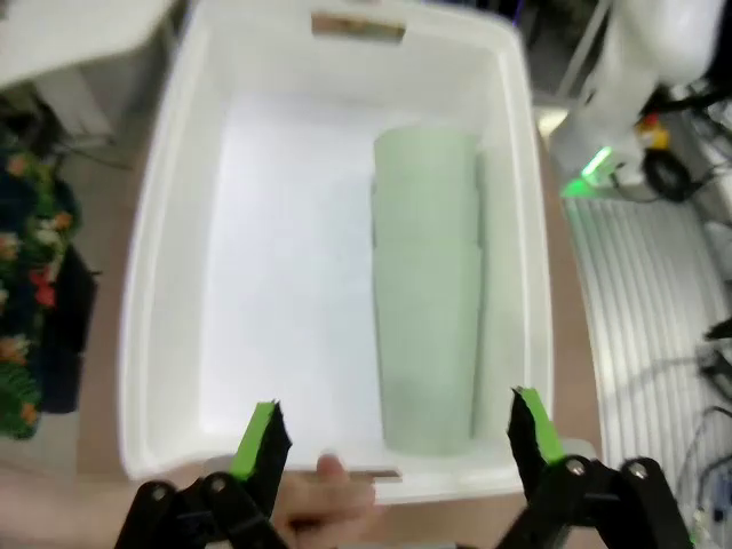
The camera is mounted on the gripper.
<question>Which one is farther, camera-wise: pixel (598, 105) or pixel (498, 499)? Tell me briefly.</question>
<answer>Pixel (598, 105) sits farther back.</answer>
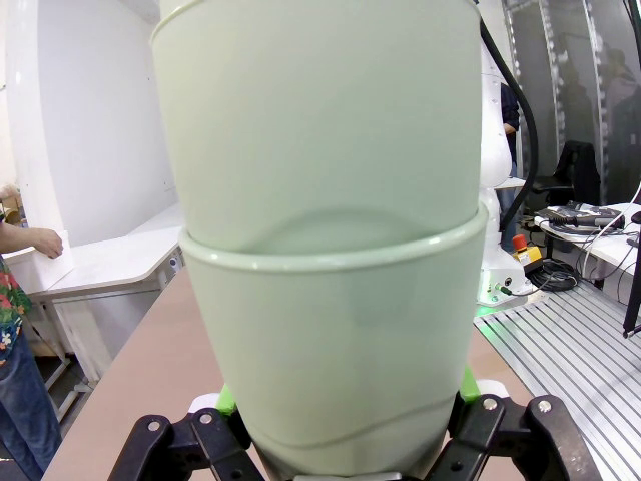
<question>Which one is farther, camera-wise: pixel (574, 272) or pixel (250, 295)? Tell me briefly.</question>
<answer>Pixel (574, 272) sits farther back.</answer>
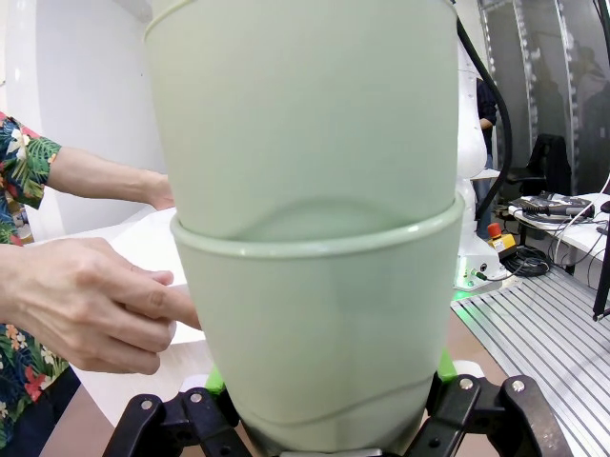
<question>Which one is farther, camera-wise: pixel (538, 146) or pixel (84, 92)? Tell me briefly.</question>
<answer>Pixel (538, 146) sits farther back.</answer>
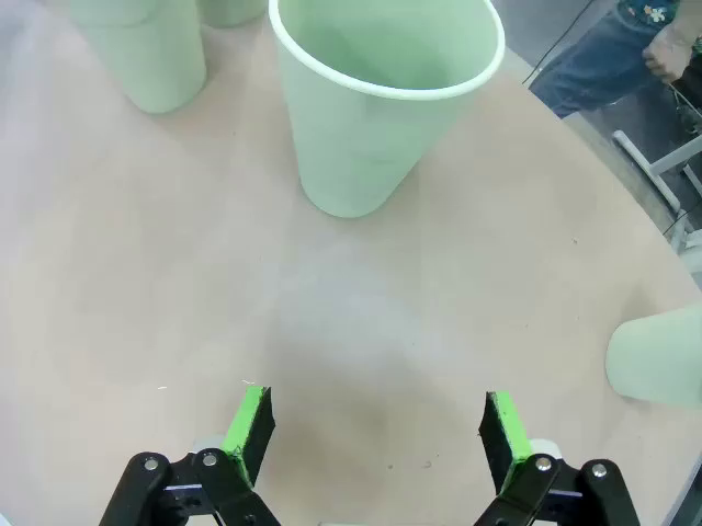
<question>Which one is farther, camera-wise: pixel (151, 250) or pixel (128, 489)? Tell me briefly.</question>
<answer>Pixel (151, 250) sits farther back.</answer>
